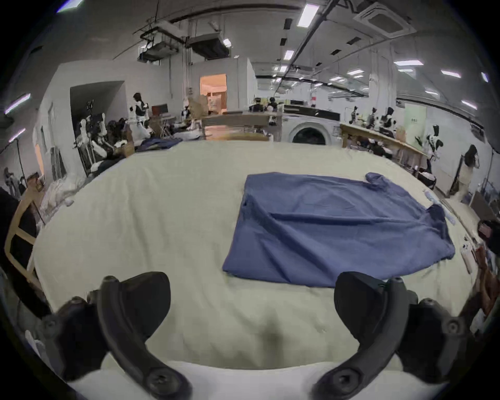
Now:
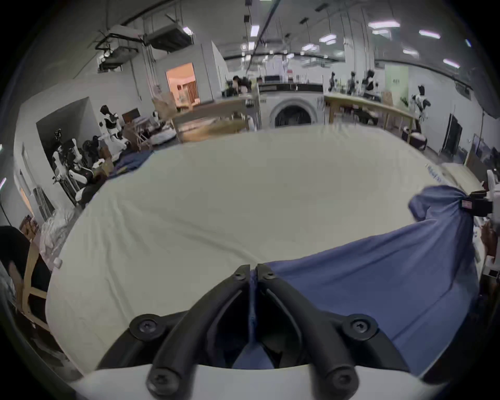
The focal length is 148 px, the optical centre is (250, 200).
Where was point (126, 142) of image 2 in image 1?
[151, 132]
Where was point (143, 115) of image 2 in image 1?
[170, 112]
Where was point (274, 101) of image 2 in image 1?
[295, 122]
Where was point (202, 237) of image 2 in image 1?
[222, 194]
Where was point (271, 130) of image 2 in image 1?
[288, 143]
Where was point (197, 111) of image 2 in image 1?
[225, 117]
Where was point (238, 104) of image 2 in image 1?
[262, 119]
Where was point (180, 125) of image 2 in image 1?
[205, 128]
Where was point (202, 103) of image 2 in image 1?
[231, 112]
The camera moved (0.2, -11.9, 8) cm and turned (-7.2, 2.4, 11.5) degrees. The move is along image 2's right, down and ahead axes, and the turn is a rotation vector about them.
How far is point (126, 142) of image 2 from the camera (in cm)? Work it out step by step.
Same point in image 1: (151, 132)
Lens distortion: too large to triangulate
Estimated depth ~ 239.9 cm
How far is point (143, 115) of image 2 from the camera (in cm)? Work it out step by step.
Same point in image 1: (170, 112)
Lens distortion: too large to triangulate
Estimated depth ~ 394.5 cm
